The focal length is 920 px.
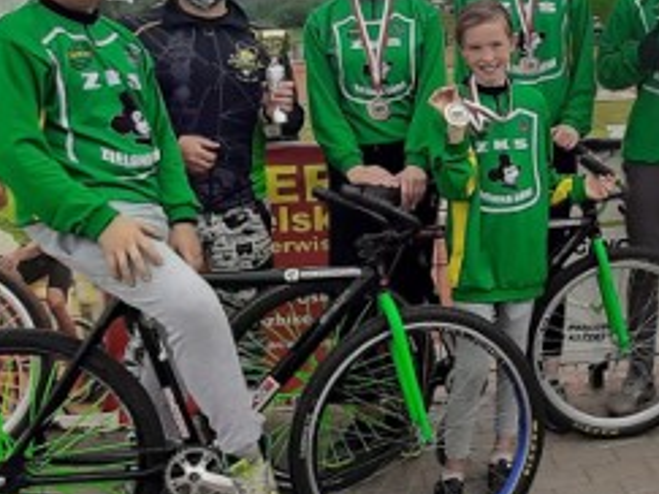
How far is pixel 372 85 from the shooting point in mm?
3521

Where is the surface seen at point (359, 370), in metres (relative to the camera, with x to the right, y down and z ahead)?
(0.11, 0.40, 3.12)

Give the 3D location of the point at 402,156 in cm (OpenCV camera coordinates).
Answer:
(29, -36, 360)

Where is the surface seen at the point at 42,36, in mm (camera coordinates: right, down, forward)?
(-852, -643, 2905)

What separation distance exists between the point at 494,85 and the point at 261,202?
107 centimetres

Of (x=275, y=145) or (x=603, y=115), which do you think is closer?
(x=275, y=145)

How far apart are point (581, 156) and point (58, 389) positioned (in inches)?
83.0

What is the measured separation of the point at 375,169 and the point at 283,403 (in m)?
0.88

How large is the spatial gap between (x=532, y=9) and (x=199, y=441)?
216 cm

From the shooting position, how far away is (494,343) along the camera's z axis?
3.07 metres

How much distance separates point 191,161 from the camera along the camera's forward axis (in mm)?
3443

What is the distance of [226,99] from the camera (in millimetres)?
3509

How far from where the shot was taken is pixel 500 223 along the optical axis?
3.24m

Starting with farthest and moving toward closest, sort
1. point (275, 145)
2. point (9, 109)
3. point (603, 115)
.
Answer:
point (603, 115)
point (275, 145)
point (9, 109)

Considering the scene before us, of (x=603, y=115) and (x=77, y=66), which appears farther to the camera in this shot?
(x=603, y=115)

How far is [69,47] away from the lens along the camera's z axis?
2.94 meters

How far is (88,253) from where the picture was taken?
2.95m

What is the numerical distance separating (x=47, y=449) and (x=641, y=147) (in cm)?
257

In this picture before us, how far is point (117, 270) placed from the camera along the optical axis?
9.13 feet

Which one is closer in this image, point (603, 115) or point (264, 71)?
point (264, 71)

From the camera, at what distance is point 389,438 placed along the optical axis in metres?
3.41

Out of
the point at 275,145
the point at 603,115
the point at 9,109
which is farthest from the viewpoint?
the point at 603,115

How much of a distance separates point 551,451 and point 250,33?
2126mm
